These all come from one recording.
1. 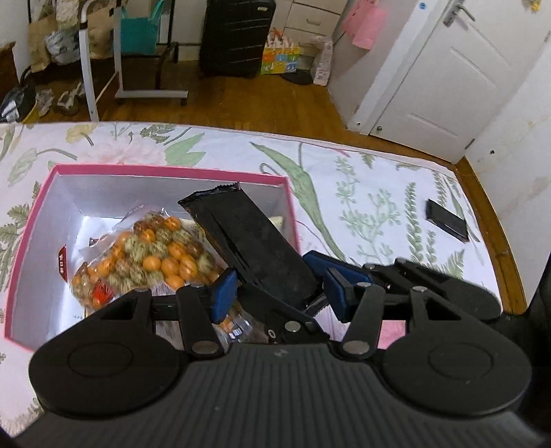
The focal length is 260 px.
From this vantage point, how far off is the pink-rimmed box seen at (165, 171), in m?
0.251 m
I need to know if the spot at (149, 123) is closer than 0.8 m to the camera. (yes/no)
yes
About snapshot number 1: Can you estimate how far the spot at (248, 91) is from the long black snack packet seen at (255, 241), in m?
1.363 m
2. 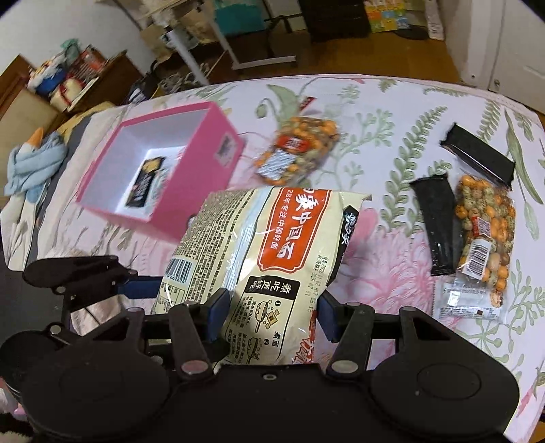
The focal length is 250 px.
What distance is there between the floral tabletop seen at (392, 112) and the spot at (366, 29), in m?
1.277 m
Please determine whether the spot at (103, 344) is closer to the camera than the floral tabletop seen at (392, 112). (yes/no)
yes
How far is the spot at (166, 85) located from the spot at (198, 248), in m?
1.721 m
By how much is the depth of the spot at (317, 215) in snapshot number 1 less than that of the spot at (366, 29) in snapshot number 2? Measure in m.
0.632 m
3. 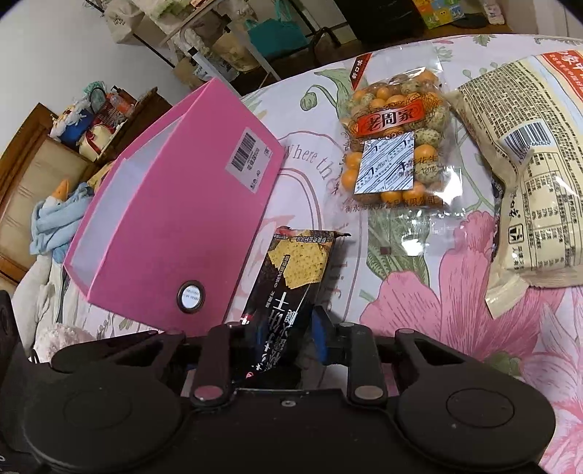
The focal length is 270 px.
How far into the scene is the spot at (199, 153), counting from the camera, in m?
0.190 m
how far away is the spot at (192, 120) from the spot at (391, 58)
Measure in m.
0.257 m
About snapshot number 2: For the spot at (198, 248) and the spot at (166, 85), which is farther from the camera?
the spot at (166, 85)
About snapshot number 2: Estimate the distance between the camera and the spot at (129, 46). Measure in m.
1.239 m
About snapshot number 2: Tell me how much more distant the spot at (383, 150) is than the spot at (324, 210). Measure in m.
0.169 m
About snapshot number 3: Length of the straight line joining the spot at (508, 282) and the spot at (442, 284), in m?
0.038 m
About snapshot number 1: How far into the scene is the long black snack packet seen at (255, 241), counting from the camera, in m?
0.167 m
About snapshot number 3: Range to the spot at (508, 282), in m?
0.099 m
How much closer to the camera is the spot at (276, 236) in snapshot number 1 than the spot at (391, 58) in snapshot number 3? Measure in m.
0.081 m
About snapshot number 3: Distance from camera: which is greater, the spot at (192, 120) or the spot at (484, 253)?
the spot at (192, 120)
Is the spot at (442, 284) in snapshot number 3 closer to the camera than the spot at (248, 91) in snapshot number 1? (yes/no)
yes
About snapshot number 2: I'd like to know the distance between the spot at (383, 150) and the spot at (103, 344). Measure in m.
0.378 m
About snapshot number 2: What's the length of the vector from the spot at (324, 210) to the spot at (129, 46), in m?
2.047 m
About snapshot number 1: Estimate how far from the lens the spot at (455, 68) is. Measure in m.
0.966 m
